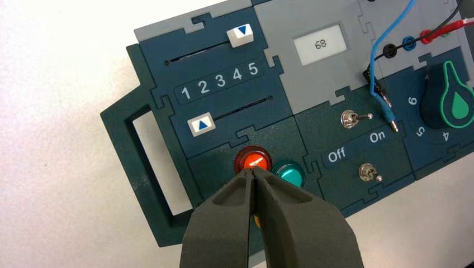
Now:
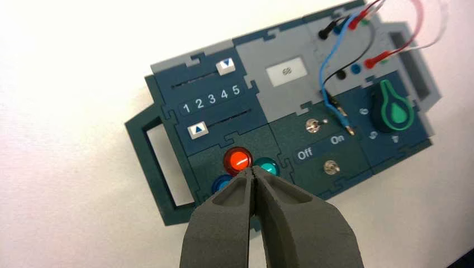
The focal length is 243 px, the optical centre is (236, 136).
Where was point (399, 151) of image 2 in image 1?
[449, 151]
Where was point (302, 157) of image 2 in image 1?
[333, 159]
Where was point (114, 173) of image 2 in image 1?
[95, 167]
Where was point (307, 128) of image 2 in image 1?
[343, 122]
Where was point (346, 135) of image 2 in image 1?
[387, 132]
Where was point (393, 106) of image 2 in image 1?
[454, 97]
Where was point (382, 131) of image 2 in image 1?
[430, 126]
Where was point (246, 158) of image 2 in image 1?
[263, 161]
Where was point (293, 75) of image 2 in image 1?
[328, 50]
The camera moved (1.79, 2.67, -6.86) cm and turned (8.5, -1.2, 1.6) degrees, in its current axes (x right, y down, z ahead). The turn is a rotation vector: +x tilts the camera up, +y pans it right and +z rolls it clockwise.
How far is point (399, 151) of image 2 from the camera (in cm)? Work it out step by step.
Match in image 1: (449, 151)
Lens distortion: small
With the camera's turn undone = (449, 151) rotated by (-8.5, 1.2, -1.6) degrees = (463, 182)
Parallax in x = 463 - 399 = 64 px
Pixels from centre = 463 - 236 = 227 px
Depth = (focal length * move right - pixels from centre * move ahead) / parallax = (243 * 1.79 - 227 * (-6.86)) / 64 = (434.97 - (-1557.22)) / 64 = 1992.19 / 64 = 31.1 cm
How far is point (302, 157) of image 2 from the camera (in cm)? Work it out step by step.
Match in image 1: (333, 159)
Lens distortion: small
With the camera's turn undone = (333, 159) rotated by (-8.5, 1.2, -1.6) degrees = (343, 194)
Parallax in x = 343 - 302 = 41 px
Pixels from centre = 343 - 236 = 107 px
Depth = (focal length * move right - pixels from centre * move ahead) / parallax = (243 * 1.79 - 107 * (-6.86)) / 41 = (434.97 - (-734.02)) / 41 = 1168.99 / 41 = 28.5 cm
